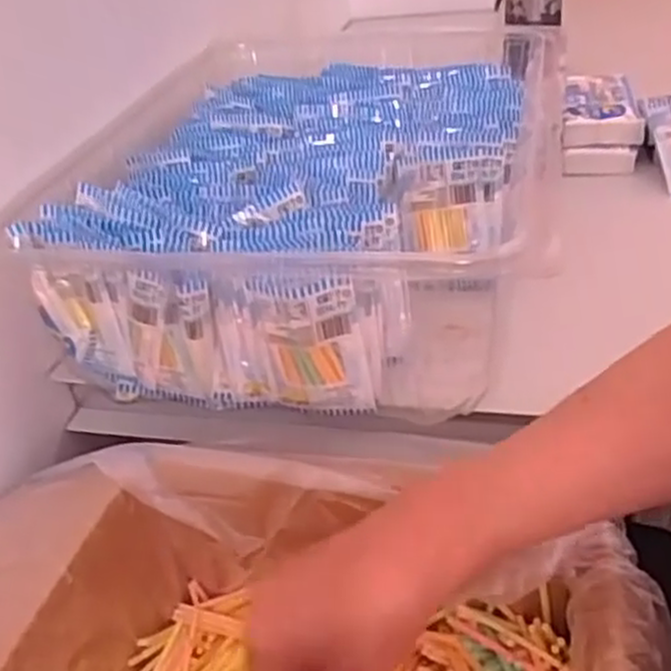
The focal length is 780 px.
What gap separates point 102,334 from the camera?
1.637ft

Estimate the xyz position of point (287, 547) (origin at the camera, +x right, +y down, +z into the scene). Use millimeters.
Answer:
(-27, 116, 434)

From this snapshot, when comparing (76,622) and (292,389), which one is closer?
(76,622)

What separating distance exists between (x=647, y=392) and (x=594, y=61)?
1.217 m

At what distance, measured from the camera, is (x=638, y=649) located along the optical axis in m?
0.341

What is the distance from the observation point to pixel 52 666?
39.4 centimetres

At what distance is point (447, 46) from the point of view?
750mm

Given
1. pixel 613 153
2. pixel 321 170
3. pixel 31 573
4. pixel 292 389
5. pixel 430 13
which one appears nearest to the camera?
pixel 31 573

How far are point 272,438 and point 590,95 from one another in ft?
1.658

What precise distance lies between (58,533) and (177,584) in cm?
11.5

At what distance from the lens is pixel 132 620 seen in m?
0.473

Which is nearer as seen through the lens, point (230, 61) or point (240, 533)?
point (240, 533)

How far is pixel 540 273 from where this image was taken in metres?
0.375

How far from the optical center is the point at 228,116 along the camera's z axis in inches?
26.15

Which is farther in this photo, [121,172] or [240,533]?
[121,172]

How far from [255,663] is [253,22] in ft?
4.035

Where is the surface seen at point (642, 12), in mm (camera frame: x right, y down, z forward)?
(529, -557, 1337)

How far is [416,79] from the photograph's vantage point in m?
0.720

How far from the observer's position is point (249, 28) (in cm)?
138.3

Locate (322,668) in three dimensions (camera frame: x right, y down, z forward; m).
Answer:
(-0.006, 0.148, 0.354)

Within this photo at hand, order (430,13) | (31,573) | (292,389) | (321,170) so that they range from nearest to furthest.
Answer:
(31,573) < (292,389) < (321,170) < (430,13)

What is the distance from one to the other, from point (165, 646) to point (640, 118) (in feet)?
1.989

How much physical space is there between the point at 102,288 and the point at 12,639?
0.199 m
